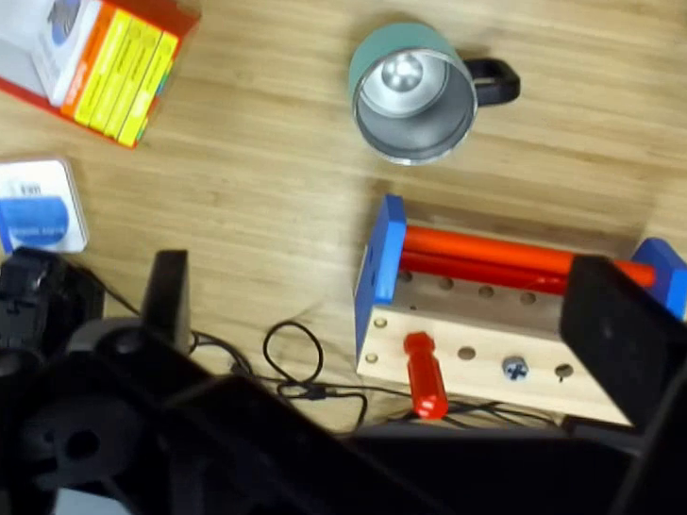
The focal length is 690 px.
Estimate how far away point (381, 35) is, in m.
0.572
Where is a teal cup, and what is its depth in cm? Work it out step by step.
Position in the image: (422, 91)
Edge pixels: (378, 28), (464, 137)
Apparent size = √((464 - 378)² + (137 - 28)²) = 139 px
True size ≈ 11.6 cm
Distance from the camera = focal length × true size / apparent size = 690 × 11.6 / 139 = 57.6 cm
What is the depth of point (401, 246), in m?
0.584
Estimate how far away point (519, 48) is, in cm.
59.3
